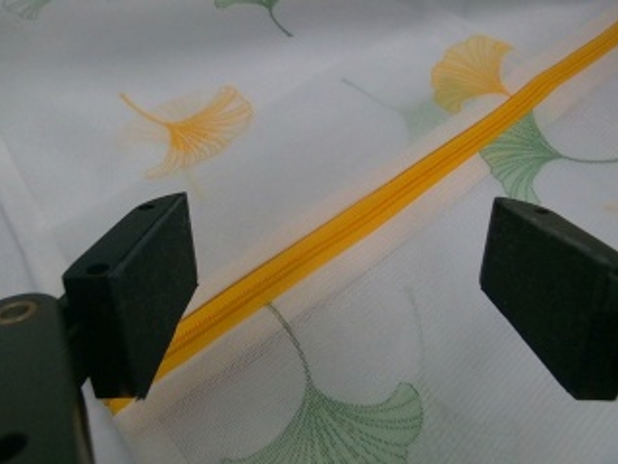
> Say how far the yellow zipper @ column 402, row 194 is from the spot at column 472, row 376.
Around 66 mm
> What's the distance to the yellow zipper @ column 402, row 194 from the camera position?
Around 155 mm
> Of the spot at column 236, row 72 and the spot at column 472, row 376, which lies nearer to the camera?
The spot at column 472, row 376
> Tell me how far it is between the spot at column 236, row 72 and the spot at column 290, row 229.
Around 86 mm
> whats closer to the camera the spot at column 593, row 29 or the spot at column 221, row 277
The spot at column 221, row 277
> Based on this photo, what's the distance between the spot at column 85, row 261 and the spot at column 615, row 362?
Around 95 mm
